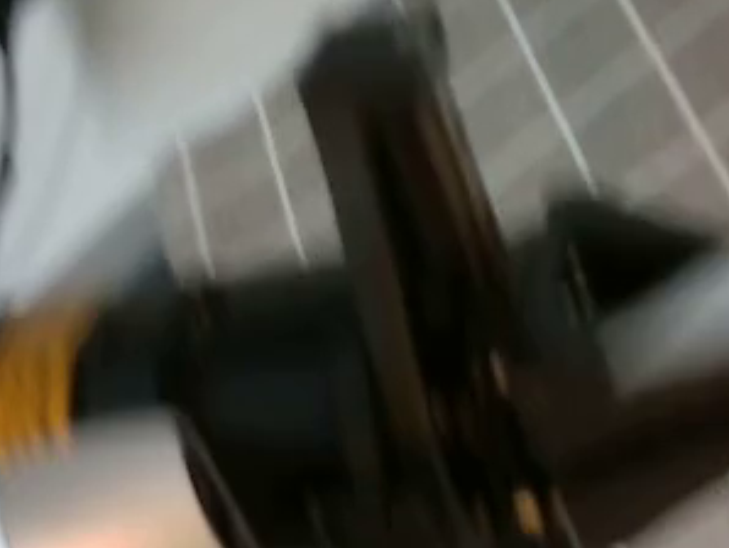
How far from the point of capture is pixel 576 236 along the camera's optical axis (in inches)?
9.65

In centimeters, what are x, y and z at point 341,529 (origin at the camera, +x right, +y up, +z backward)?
(-0.4, -4.0, -23.1)

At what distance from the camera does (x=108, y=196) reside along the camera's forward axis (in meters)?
0.73

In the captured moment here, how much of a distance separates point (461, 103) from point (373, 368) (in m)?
0.34

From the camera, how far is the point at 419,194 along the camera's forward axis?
22.4 centimetres

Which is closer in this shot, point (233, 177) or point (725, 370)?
point (725, 370)

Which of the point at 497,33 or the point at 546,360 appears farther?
the point at 497,33

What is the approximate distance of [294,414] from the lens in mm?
227

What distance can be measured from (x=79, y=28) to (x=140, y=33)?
6.6cm

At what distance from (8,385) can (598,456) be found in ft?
0.31

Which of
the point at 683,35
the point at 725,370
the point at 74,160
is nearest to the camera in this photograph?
the point at 725,370

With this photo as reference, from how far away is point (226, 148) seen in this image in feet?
2.19

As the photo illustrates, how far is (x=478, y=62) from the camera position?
0.56 meters

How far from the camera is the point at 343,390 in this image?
0.735 feet

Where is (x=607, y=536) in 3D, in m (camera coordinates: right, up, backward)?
(0.039, -0.042, -0.234)

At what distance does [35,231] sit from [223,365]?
552mm

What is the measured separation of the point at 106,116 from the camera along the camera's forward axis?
30.01 inches

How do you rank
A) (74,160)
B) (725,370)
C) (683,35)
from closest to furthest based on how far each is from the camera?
(725,370) → (683,35) → (74,160)

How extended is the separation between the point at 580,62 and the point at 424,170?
0.31 metres

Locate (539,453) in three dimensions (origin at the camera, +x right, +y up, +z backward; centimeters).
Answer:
(2.7, -2.8, -22.5)

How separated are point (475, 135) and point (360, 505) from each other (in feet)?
1.08

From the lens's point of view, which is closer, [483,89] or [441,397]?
[441,397]

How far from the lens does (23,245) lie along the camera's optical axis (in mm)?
768
